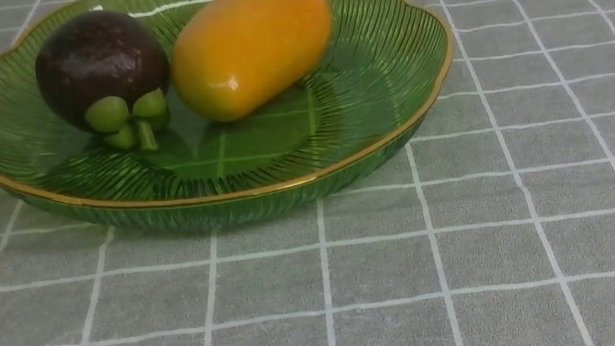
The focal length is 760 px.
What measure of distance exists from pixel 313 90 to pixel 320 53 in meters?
0.023

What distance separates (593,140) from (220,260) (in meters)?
0.194

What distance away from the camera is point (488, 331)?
282 mm

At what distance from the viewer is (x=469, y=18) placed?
1.651 ft

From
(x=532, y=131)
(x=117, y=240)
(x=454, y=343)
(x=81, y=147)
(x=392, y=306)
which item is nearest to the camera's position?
(x=454, y=343)

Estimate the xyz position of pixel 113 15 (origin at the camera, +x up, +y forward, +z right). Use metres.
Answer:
(0.079, 0.409, -0.098)

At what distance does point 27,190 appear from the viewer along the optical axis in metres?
0.329

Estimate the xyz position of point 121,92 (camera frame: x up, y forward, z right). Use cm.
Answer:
(3.9, 38.8, -9.0)

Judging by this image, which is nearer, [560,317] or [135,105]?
[560,317]

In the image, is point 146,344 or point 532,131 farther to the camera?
point 532,131

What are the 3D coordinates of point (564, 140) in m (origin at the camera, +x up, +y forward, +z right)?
(0.017, 0.378, 0.130)

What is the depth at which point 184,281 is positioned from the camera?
1.076 ft

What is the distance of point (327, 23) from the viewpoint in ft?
1.436

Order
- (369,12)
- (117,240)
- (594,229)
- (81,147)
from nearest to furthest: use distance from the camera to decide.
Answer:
(594,229) → (117,240) → (81,147) → (369,12)

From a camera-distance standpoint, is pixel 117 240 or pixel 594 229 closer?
pixel 594 229

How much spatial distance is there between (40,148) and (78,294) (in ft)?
0.371

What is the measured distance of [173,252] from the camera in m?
0.345

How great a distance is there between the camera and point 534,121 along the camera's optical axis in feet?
1.297

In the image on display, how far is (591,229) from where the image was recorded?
0.322 metres

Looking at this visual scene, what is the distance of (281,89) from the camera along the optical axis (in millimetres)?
420

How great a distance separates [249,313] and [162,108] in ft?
0.456

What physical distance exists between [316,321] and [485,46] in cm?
24.2

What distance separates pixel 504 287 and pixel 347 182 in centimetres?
8.7
